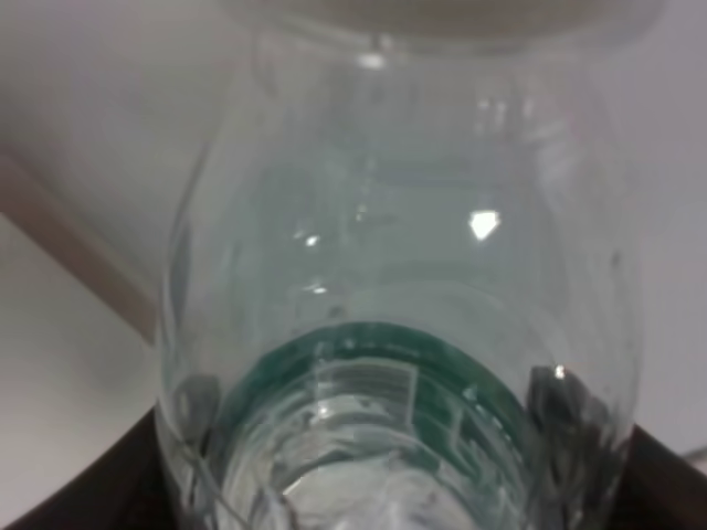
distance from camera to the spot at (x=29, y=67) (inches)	14.7
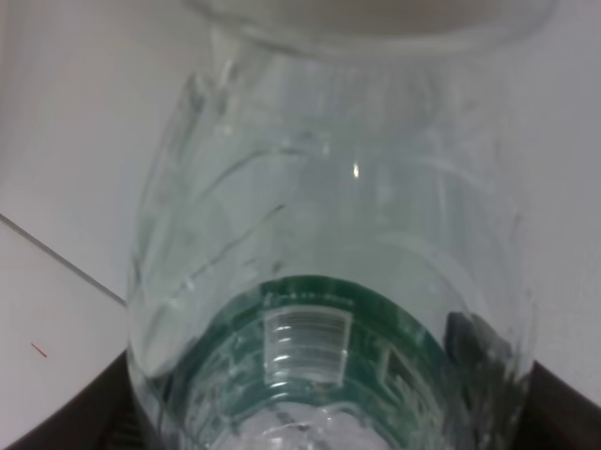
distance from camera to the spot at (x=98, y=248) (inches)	11.4
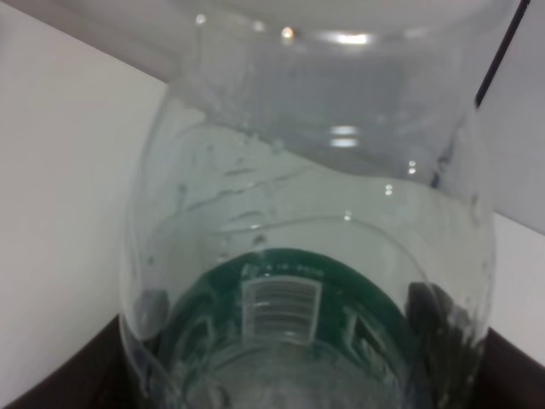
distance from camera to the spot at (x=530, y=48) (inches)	9.4
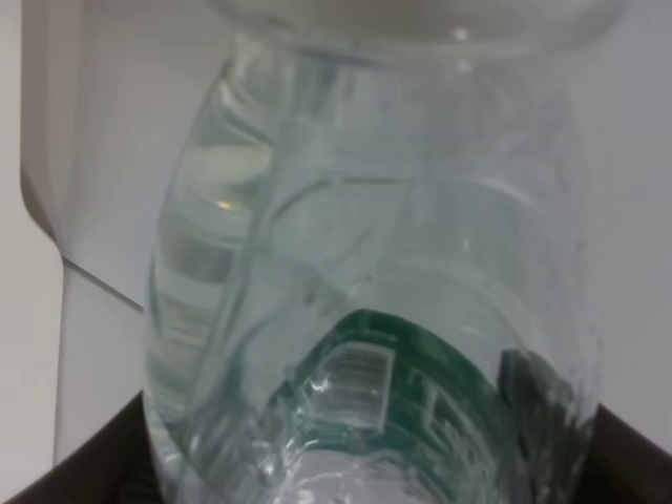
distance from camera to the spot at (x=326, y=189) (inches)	10.7
